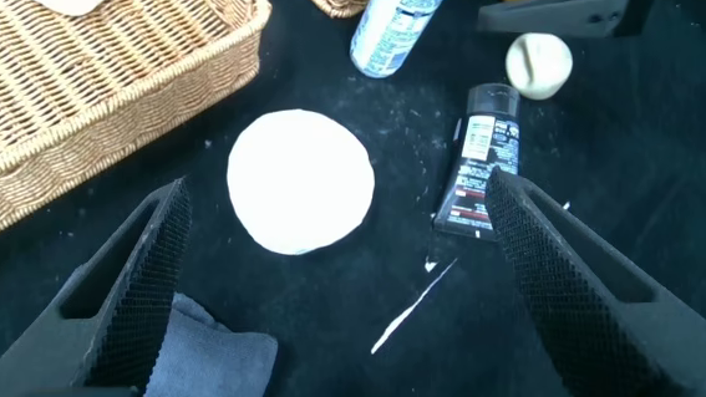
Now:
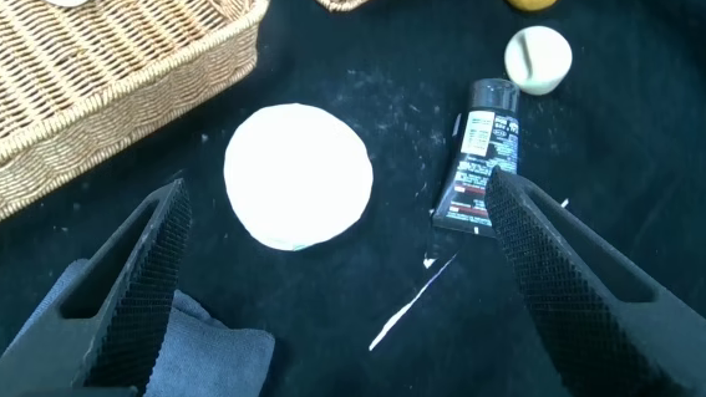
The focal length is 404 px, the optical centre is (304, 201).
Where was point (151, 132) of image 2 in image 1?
[155, 138]
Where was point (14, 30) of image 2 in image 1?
[21, 39]
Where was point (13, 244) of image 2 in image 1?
[20, 249]
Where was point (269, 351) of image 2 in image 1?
[272, 355]
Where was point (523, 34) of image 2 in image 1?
[524, 39]
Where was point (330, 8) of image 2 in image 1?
[331, 14]
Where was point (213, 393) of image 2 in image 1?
[217, 396]
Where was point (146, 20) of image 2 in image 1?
[150, 28]
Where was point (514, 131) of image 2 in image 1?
[515, 135]
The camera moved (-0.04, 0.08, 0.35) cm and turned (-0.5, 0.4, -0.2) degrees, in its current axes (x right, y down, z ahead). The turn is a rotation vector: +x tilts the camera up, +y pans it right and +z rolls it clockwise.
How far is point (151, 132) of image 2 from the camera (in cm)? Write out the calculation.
In image 1: (155, 138)
Lens distortion: small
Without the rotation = (155, 138) rotated by (0.5, -0.4, 0.2) degrees = (152, 134)
Disparity in y = 134 − 132 = 2 px, too small to triangulate
Depth by eye ≈ 30.3 cm
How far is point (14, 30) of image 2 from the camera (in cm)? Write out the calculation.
In image 1: (21, 39)
Lens distortion: small
Without the rotation = (21, 39) rotated by (0.5, -0.4, 0.2) degrees = (16, 33)
Disparity in y = 33 − 30 = 3 px, too small to triangulate
Depth by eye ≈ 29.8 cm
